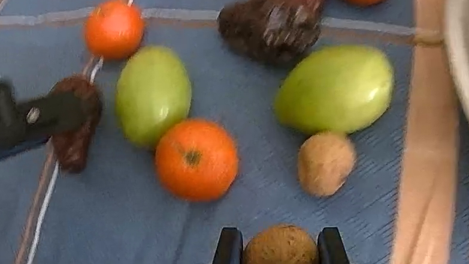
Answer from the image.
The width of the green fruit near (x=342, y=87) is 48 millimeters.
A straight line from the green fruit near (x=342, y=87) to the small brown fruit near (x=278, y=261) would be 73 millimeters long.
